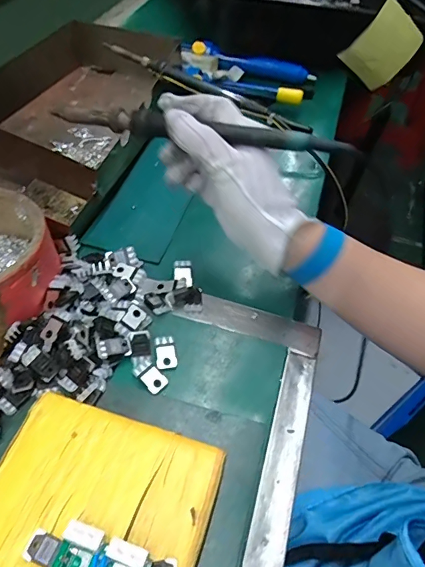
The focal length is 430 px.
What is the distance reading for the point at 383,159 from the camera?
170.5 cm

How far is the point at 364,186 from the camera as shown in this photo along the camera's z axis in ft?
5.326

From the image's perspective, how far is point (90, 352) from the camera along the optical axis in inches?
13.27

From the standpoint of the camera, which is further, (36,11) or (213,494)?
(36,11)

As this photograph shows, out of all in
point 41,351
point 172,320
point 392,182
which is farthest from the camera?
point 392,182

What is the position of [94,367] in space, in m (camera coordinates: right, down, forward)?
(-0.092, 0.065, 0.331)

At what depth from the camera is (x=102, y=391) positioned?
32.8cm

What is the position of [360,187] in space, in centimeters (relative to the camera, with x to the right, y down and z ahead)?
(56.3, -36.3, 162.7)

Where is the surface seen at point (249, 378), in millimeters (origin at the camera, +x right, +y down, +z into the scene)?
(30, 77, 345)

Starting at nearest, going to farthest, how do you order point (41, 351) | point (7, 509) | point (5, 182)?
point (7, 509), point (41, 351), point (5, 182)

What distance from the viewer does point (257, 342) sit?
362 millimetres

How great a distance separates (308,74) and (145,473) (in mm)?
594

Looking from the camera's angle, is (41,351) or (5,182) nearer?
(41,351)

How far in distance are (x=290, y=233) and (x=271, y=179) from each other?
4.5 centimetres

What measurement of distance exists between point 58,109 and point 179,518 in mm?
491

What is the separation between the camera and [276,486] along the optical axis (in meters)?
0.292

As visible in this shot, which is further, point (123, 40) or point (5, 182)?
point (123, 40)

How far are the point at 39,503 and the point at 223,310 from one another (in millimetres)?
197

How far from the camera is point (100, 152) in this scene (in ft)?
1.623

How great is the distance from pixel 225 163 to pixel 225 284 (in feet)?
0.661

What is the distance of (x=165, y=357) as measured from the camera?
0.347 m

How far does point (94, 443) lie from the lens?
0.962 ft

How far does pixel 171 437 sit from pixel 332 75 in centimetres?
59.2
